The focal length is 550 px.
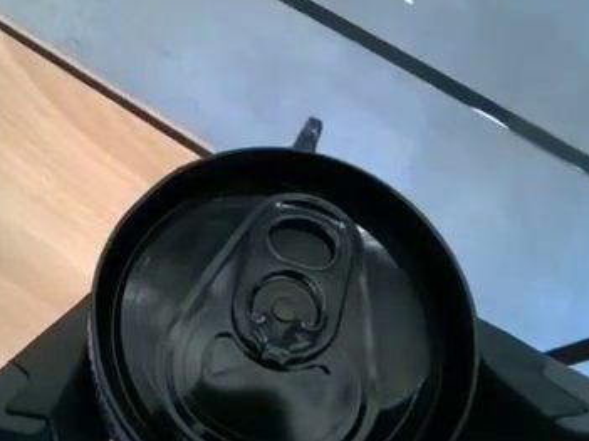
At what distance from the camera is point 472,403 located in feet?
0.273

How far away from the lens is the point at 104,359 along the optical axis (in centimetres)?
7.6

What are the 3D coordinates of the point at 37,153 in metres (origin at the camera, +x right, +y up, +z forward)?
(-0.125, 0.033, 0.250)

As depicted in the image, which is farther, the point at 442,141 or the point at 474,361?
the point at 442,141

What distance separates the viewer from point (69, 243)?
0.236m

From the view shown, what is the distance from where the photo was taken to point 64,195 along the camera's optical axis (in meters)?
0.245

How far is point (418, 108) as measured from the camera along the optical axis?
170.0cm

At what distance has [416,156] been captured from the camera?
5.286ft

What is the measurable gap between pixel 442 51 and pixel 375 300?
1.904 meters

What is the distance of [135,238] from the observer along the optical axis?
0.085 m

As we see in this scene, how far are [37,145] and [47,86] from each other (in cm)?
3.7

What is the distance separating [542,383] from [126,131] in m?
0.237

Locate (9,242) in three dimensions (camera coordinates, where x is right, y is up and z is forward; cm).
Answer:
(-12.8, -1.0, 22.7)

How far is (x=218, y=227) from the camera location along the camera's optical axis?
90 mm

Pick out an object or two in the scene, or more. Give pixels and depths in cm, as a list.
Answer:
- can (284, 332): 8.3 cm

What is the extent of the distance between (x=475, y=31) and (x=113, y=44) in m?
1.212

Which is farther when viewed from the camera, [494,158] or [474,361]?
[494,158]
